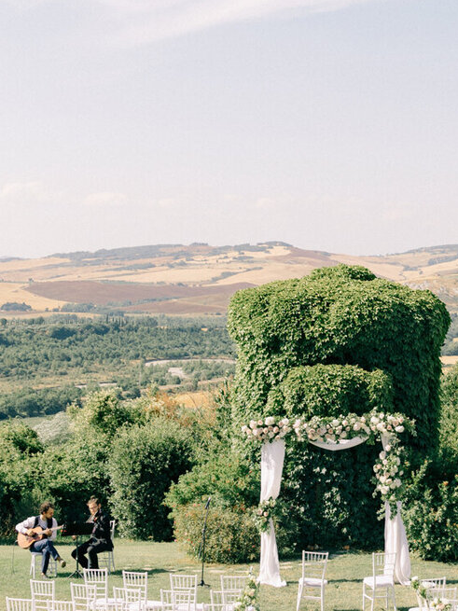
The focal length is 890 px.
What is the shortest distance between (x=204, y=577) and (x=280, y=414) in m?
4.01

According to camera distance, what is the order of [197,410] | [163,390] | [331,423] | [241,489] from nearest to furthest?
[331,423], [241,489], [197,410], [163,390]

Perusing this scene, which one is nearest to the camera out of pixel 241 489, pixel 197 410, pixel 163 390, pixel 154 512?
pixel 241 489

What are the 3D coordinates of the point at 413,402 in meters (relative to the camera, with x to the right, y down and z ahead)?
(4.45, 2.38, 21.00)

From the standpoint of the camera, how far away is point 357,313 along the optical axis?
20923mm

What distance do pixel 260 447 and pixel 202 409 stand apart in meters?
25.2

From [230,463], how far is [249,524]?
180cm

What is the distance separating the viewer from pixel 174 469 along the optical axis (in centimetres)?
2841

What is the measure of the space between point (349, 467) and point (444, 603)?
25.4 ft

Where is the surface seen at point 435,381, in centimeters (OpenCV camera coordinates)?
(516, 195, 2176)

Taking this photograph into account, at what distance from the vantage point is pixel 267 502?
1930cm

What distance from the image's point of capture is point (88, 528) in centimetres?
2010

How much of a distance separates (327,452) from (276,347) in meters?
2.80

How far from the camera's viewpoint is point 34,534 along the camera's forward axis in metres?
19.2

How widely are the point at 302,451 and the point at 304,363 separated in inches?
85.6

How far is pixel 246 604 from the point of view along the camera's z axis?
44.8 ft

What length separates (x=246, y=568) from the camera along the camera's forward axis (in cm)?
2139

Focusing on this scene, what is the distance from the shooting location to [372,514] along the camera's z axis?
21.6 metres

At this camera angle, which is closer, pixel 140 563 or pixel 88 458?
pixel 140 563

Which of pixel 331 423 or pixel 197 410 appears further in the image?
pixel 197 410

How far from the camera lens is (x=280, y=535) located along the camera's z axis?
22.3m

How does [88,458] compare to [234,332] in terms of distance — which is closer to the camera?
[234,332]

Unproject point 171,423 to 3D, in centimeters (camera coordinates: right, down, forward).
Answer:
(-200, 433, 3235)
